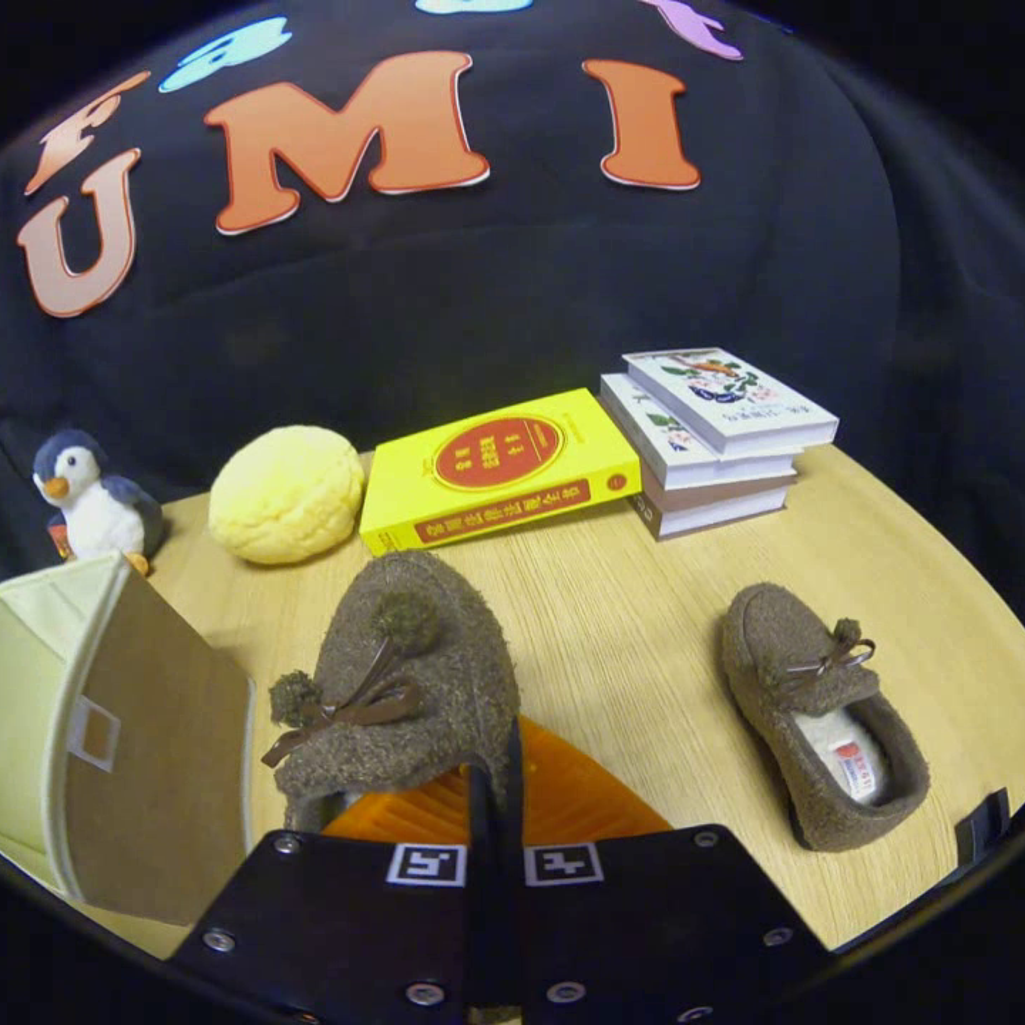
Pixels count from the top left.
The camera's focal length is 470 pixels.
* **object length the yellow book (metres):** 0.266
